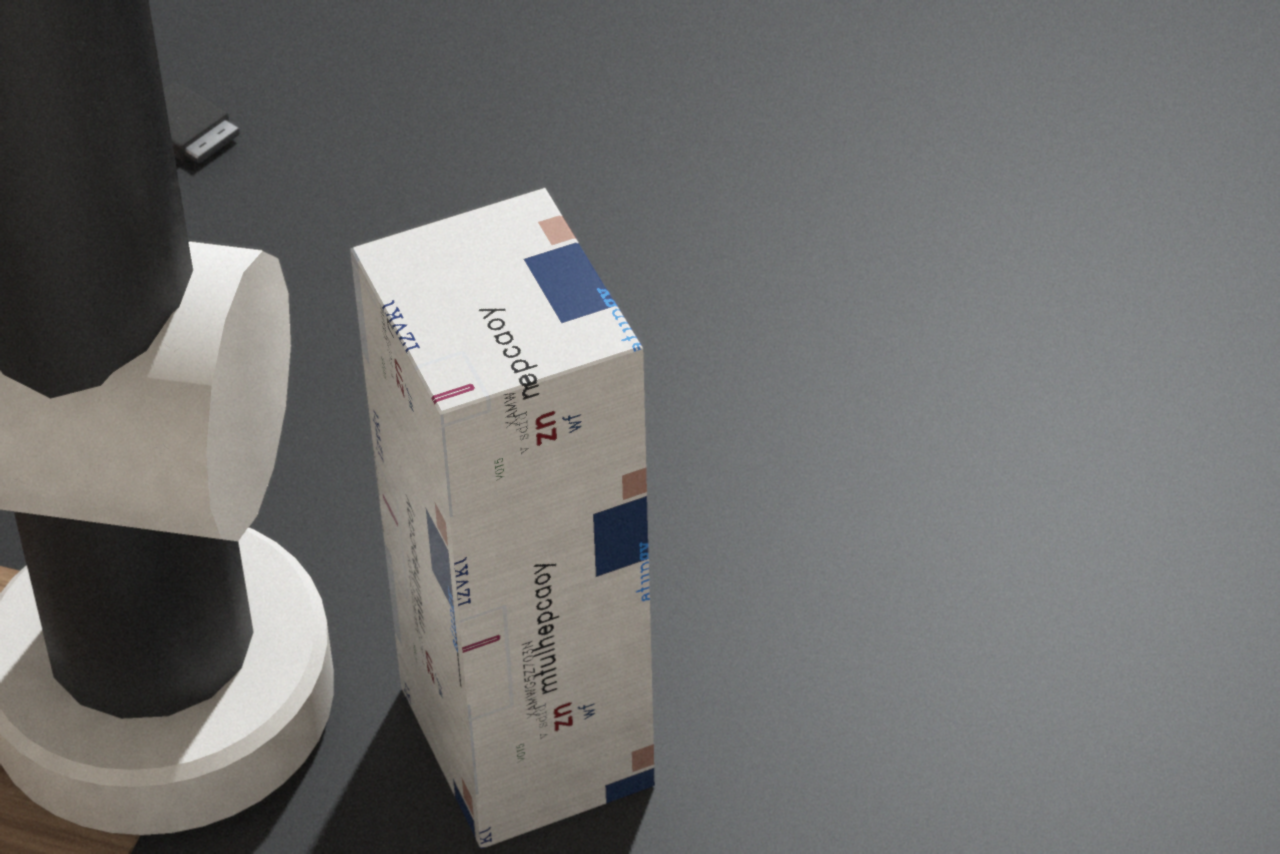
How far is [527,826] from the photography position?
1.117 meters

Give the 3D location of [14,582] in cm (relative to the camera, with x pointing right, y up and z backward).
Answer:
(-21.7, -5.4, -115.1)

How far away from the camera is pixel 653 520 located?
1.214 metres

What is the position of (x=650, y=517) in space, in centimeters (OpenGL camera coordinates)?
(0.4, -3.3, -121.5)

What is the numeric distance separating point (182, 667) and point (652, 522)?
200 millimetres

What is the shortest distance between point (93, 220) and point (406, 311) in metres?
0.098

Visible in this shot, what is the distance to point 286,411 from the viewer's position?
1.255m

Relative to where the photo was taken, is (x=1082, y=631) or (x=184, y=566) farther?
(x=1082, y=631)

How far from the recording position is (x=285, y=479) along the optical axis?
4.039 feet

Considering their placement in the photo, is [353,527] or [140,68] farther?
[353,527]

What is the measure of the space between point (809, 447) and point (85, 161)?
1.267 ft

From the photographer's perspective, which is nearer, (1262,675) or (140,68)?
(140,68)

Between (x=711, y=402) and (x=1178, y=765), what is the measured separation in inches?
9.21

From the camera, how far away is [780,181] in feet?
4.382

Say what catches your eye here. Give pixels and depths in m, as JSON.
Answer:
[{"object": "box", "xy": [512, 510], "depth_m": 1.000}]

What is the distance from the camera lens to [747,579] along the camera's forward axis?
1.194 metres

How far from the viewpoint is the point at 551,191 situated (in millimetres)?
1334

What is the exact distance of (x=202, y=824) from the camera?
43.94 inches
